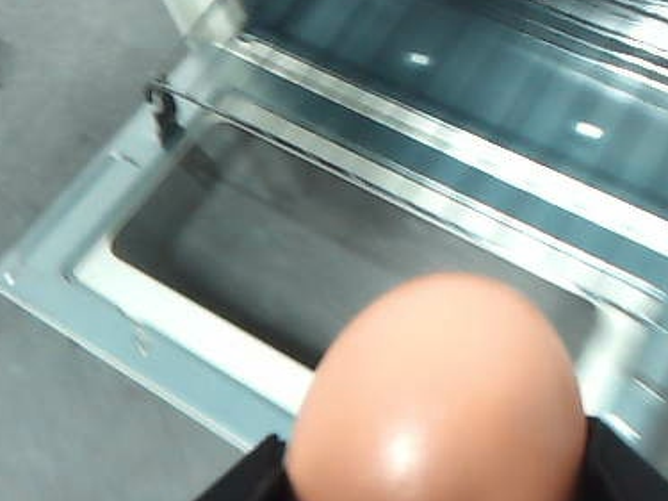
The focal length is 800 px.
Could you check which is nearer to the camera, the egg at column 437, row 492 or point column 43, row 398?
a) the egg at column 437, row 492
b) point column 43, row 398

a

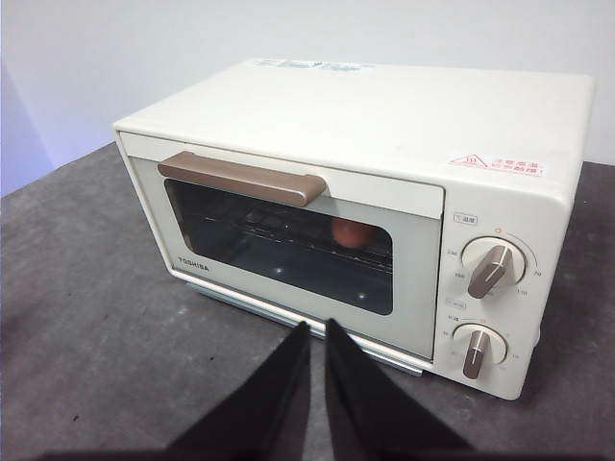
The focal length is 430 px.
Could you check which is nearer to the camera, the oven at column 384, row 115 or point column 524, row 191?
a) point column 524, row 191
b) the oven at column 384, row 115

a

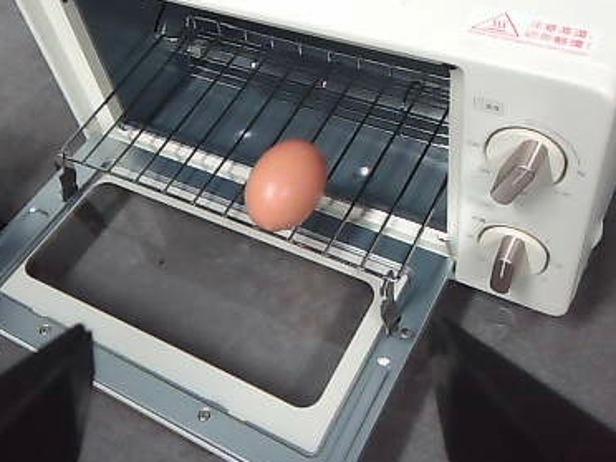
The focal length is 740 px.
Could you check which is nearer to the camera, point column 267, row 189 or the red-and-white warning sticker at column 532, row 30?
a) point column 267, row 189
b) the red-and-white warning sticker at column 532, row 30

b

